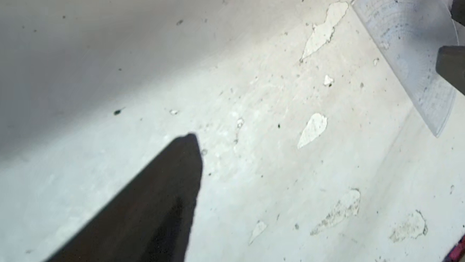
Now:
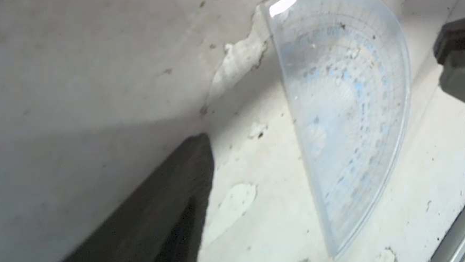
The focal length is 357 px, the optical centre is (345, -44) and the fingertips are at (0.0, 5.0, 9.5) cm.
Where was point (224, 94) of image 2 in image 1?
[311, 53]
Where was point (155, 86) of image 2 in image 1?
[280, 40]
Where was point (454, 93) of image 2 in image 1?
[442, 73]
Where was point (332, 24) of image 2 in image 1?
[372, 23]
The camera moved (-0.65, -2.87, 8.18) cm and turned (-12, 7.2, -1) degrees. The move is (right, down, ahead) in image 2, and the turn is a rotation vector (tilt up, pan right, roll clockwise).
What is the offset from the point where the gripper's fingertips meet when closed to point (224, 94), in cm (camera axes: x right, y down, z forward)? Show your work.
In image 1: (311, 53)
Lens distortion: small
Corrected for the turn = (311, 53) rotated by (12, -7.2, 1) degrees = (266, -24)
Disparity in y = -24 - 94 = -118 px
Pixels from centre = -24 - (-44) = 20 px
Depth = (focal length * move down - pixels from centre * move ahead) / disparity = (357 * (-2.87) - 20 * 8.18) / (-118) = (-1024.59 - 163.6) / (-118) = -1188.19 / (-118) = 10.1 cm
Right of the camera ~ -3.4 cm
Down from the camera ~ 3.6 cm
From the fingertips = (right, down, depth) - fingertips = (-3.4, 3.6, 10.1) - (0.0, 5.0, 9.5) = (-3.4, -1.4, 0.6) cm
Is that point where the fingertips would close? maybe
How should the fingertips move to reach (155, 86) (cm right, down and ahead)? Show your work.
In image 1: (280, 40)
Lens distortion: small
Corrected for the turn = (280, 40) rotated by (12, -7.2, 1) degrees = (234, -37)
Disparity in y = -37 - 86 = -123 px
Pixels from centre = -37 - (-44) = 7 px
Depth = (focal length * move down - pixels from centre * move ahead) / disparity = (357 * (-2.87) - 7 * 8.18) / (-123) = (-1024.59 - 57.26) / (-123) = -1081.85 / (-123) = 8.8 cm
Right of the camera ~ -4.7 cm
Down from the camera ~ 3.0 cm
From the fingertips = (right, down, depth) - fingertips = (-4.7, 3.0, 8.8) - (0.0, 5.0, 9.5) = (-4.7, -2.0, -0.7) cm
Is that point where the fingertips would close? no
